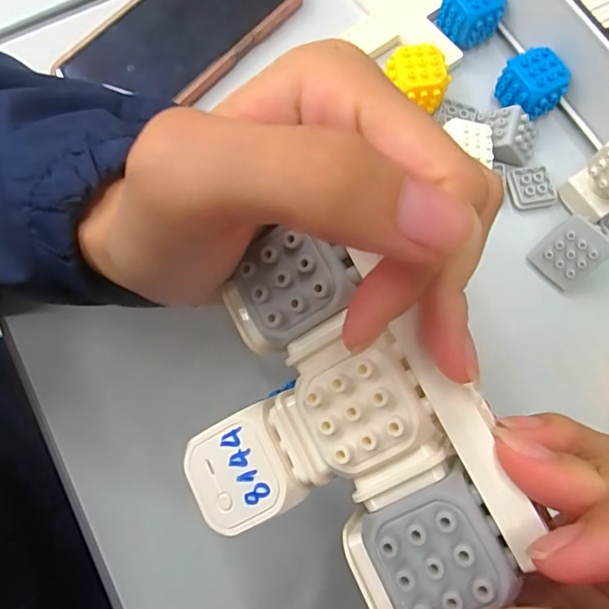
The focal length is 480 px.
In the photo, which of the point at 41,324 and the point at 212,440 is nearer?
the point at 212,440

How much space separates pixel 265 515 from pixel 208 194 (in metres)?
0.09

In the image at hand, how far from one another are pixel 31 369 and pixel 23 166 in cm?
15.8

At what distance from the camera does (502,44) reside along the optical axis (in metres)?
0.32

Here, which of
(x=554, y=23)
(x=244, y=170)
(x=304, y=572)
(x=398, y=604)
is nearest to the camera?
(x=244, y=170)

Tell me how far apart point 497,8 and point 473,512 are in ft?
1.01

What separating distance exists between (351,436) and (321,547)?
157 millimetres

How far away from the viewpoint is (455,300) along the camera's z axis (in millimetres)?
112

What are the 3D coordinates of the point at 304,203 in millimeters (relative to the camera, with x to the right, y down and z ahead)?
(0, -17, 80)

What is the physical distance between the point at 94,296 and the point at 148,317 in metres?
0.11

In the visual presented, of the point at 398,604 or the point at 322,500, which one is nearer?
the point at 398,604

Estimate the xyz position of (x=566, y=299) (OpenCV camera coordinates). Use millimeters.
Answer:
(157, -4, 280)

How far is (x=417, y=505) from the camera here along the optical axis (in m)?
0.12

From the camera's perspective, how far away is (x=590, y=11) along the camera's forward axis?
268 millimetres

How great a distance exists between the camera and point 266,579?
25.6cm

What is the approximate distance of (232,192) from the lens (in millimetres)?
83

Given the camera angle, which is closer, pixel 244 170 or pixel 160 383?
pixel 244 170

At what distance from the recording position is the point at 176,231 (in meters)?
0.10

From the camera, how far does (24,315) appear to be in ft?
0.93

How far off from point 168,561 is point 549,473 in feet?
0.70

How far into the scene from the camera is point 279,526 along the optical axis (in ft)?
0.85

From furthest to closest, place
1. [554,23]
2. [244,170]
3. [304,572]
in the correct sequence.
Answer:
[554,23] → [304,572] → [244,170]

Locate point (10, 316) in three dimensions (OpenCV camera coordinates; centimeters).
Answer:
(-16.8, 0.6, 28.3)
